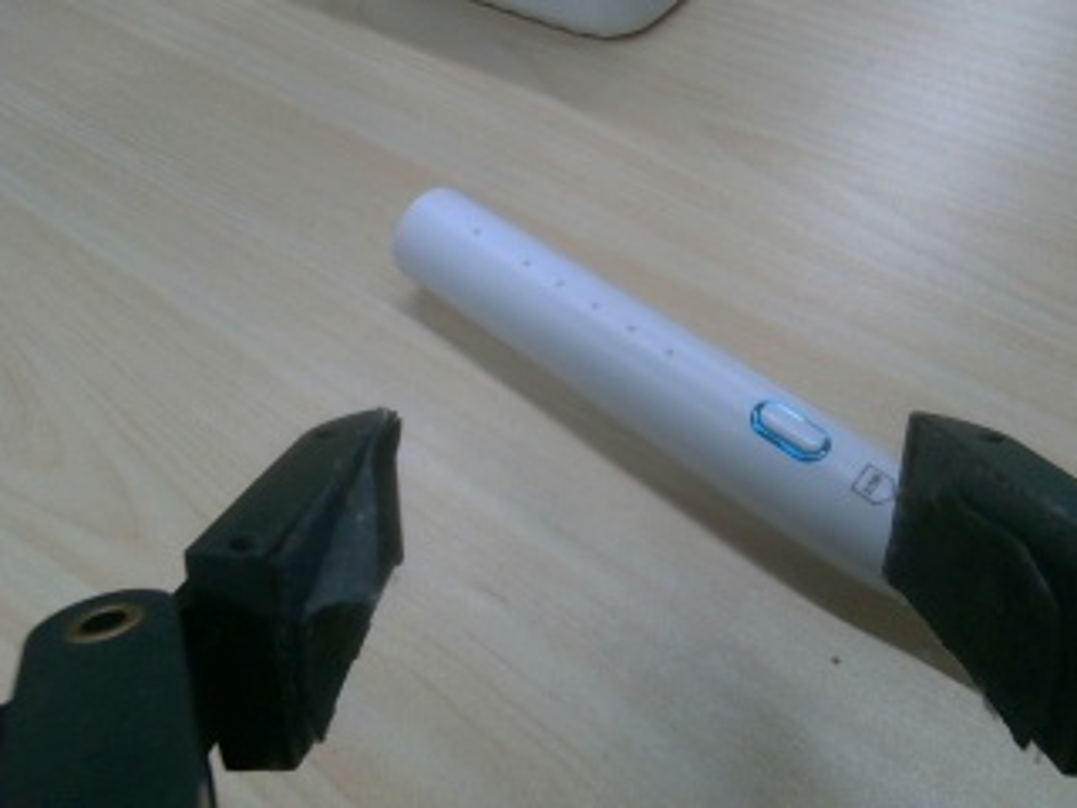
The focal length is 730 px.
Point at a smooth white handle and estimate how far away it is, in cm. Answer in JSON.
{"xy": [738, 429], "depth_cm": 14.2}
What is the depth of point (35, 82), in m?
0.260
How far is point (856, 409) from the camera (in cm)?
17.4
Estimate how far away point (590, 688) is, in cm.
14.0
